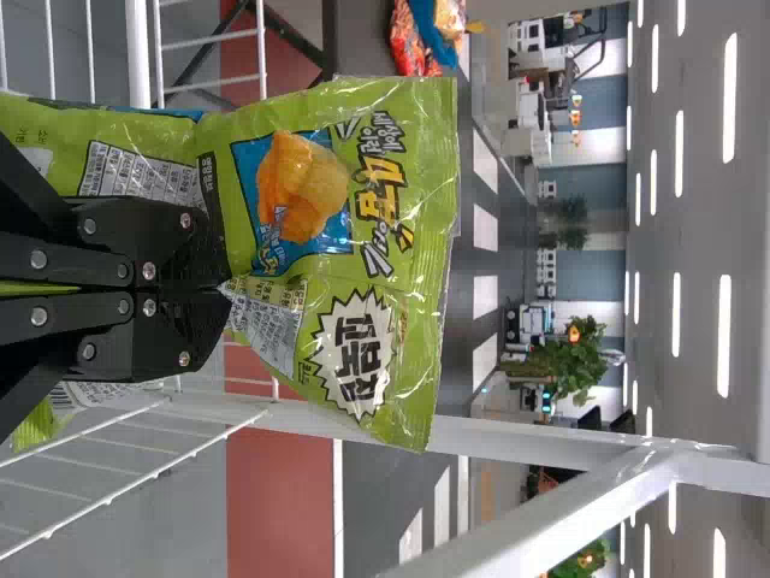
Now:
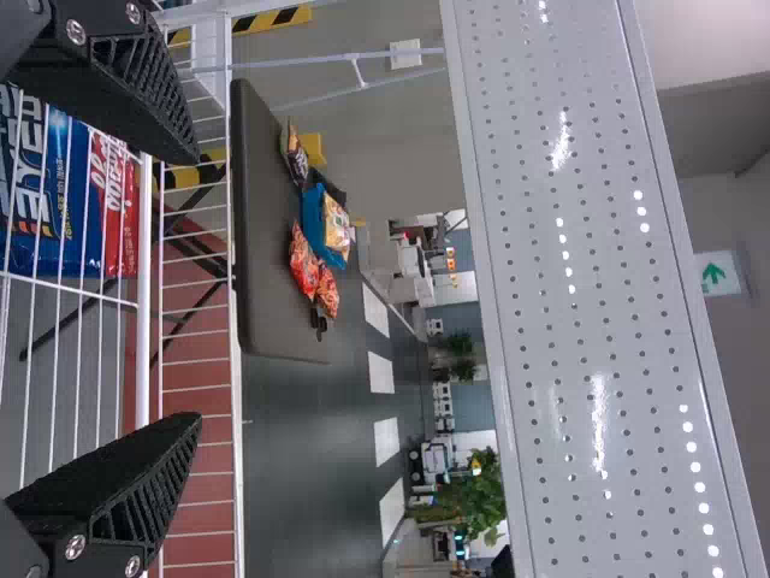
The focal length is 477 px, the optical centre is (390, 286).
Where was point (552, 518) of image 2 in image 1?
out of view
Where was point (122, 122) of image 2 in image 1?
moved
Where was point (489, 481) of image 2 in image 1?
[585, 348]
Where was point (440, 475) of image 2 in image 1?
[536, 336]
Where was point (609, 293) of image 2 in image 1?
out of view
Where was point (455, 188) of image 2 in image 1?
out of view
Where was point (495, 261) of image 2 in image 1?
out of view
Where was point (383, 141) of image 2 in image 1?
out of view
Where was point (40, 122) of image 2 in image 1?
out of view
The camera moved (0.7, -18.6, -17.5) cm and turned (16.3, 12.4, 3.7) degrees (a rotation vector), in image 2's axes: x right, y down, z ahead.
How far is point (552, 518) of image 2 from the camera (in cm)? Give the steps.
Match in image 1: out of view, so can't triangulate
Depth ≈ 39.1 cm
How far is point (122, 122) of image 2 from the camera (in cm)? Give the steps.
Match in image 1: it moved, so can't triangulate
Depth ≈ 13.4 cm
